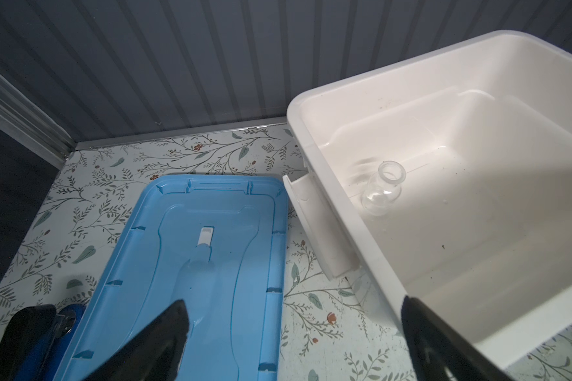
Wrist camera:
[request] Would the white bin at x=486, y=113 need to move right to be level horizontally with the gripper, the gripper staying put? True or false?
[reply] false
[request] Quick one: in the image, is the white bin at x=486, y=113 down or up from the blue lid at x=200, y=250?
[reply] up
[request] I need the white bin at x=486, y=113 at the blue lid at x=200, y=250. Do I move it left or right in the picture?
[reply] left
